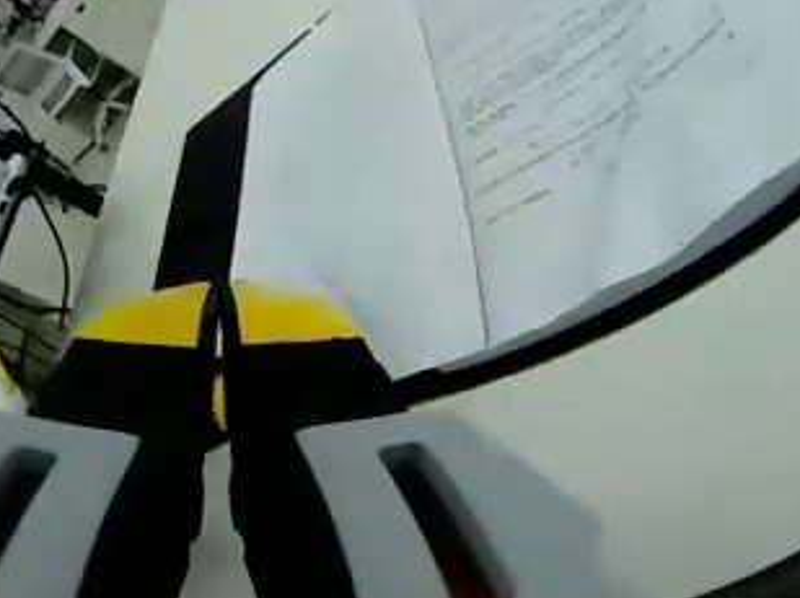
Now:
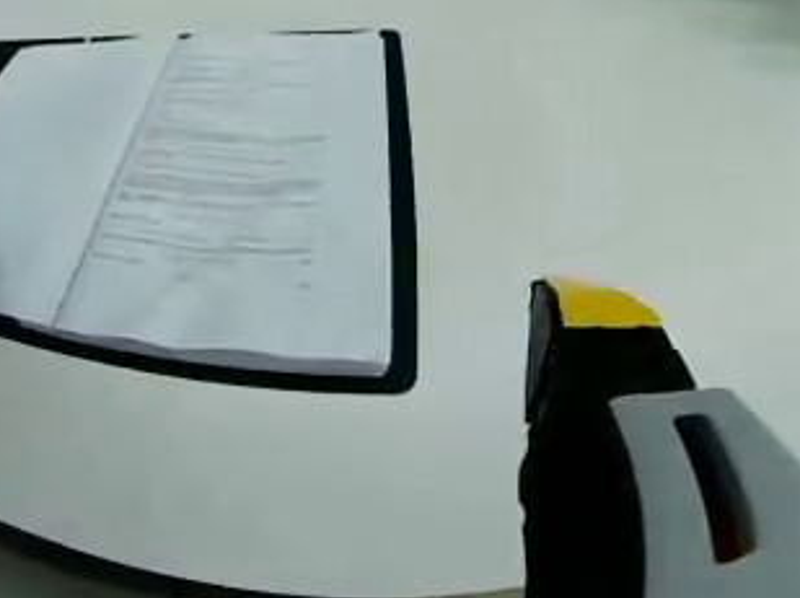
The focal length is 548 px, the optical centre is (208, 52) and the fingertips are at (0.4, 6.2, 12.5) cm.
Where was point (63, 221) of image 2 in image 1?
[422, 211]
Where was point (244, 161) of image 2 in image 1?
out of view
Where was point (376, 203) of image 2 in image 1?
out of view
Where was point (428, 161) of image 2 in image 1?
out of view
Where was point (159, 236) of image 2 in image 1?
[548, 143]
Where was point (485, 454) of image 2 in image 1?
out of view
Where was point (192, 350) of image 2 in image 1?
[694, 243]
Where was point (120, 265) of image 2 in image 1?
[527, 211]
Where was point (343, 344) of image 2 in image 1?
out of view
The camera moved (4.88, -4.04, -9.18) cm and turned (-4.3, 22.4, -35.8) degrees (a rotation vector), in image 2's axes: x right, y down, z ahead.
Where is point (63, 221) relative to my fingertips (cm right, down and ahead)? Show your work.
Match in image 1: (422, 211)
Lens distortion: too large to triangulate
Estimated depth ≈ 34.8 cm
Right of the camera ≈ -9.8 cm
Down from the camera ≈ 11.4 cm
Offset = (right, down, depth) − fingertips = (-9.8, 11.4, 34.8) − (0.4, 6.2, 12.5) = (-10.2, 5.2, 22.3) cm
If I closed now, would that point be between the fingertips? no
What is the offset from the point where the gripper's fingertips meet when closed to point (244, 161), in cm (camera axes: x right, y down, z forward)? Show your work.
Match in image 1: out of view, so can't triangulate
Estimated depth ≈ 36.5 cm
Right of the camera ≈ 2.5 cm
Down from the camera ≈ 7.4 cm
Offset = (right, down, depth) − fingertips = (2.5, 7.4, 36.5) − (0.4, 6.2, 12.5) = (2.1, 1.2, 24.0) cm
If I closed now, would that point be between the fingertips? no
